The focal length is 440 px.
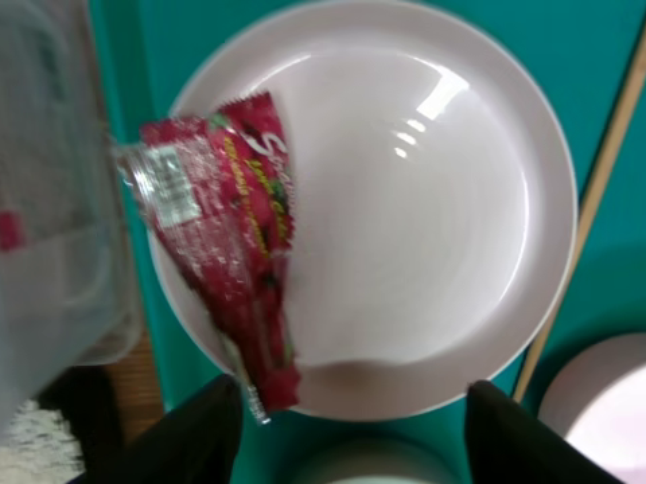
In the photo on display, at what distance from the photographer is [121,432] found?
246 millimetres

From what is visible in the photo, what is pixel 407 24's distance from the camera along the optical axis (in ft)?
0.57

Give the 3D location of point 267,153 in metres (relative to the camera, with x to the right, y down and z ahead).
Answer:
(-0.022, -0.036, 0.179)

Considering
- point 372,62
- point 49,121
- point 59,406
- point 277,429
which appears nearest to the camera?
point 49,121

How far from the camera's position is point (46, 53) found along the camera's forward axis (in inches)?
6.68

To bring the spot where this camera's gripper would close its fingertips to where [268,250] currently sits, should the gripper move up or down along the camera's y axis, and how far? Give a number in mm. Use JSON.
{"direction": "up", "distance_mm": 30}

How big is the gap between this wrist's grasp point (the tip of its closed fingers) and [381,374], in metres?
0.13

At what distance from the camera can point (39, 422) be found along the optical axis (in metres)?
0.25

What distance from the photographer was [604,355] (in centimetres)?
19.3

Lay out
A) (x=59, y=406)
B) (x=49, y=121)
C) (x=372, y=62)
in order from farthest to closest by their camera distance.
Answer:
(x=59, y=406)
(x=372, y=62)
(x=49, y=121)

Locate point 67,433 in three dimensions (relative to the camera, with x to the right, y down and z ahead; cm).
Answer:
(-14.1, 10.6, 25.0)

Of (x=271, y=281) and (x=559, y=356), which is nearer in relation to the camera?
(x=271, y=281)

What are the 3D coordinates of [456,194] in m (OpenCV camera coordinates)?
(0.062, -0.022, 0.199)

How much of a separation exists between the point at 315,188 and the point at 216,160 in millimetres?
49

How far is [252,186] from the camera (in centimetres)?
17.9

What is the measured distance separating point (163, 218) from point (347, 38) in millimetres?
107

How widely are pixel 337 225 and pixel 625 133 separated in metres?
0.14

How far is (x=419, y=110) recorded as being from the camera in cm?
19.3

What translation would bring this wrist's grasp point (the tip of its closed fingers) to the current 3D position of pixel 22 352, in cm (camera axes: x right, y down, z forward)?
(-10.0, 0.1, 4.8)

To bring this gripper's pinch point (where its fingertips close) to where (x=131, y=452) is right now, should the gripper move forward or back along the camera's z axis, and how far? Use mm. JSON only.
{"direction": "back", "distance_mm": 32}

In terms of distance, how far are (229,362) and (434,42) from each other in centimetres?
16.3

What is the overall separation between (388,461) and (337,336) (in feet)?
0.21

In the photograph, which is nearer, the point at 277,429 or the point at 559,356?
the point at 559,356

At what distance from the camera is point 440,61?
18.0cm

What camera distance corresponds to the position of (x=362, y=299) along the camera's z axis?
215 millimetres

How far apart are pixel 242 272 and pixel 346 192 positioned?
0.200 ft

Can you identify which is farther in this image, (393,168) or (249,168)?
(393,168)
